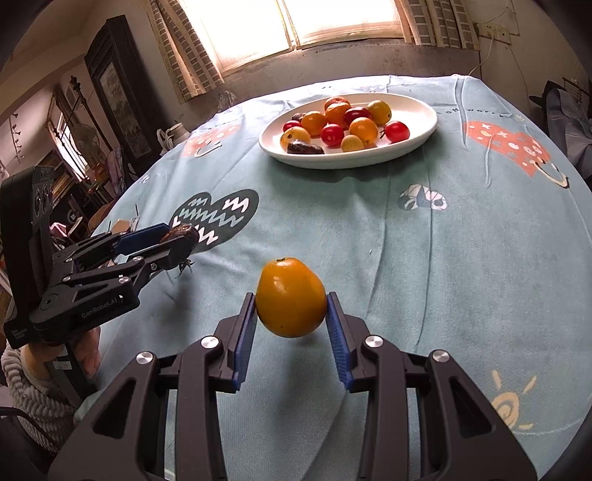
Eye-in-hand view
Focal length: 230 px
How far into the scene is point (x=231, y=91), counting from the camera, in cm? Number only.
112.0

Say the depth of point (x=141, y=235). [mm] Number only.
178

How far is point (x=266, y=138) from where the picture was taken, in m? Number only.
0.309

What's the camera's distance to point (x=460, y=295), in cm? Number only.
11.0

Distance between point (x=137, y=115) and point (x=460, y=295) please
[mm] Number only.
1873

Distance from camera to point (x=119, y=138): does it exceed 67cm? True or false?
true

